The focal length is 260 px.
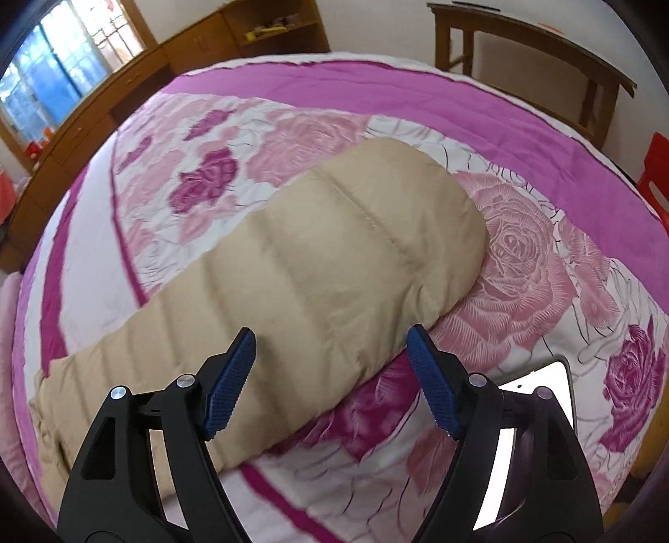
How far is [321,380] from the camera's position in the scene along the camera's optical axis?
115mm

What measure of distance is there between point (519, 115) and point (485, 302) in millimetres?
222

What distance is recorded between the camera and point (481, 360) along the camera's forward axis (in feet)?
0.364

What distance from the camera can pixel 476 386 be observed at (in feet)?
0.215

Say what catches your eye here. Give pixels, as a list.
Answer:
- wooden table (541, 40)
- lit phone (555, 378)

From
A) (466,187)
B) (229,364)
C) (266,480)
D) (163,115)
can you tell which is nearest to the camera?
(229,364)

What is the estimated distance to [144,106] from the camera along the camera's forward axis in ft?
2.540

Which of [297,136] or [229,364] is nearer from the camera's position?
[229,364]

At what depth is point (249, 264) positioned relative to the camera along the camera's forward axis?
0.147 meters

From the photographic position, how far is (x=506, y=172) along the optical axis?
0.500ft

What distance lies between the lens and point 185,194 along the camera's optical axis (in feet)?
0.787

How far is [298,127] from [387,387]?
243mm

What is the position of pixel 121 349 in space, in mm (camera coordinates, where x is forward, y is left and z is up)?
(144, 167, -66)

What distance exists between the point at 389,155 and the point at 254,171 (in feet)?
0.438

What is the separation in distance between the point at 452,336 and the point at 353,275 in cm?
6.2

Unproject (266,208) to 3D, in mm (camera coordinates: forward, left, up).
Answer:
(160, 42, 38)

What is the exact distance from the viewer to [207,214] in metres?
0.212

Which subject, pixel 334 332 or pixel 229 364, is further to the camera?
pixel 334 332
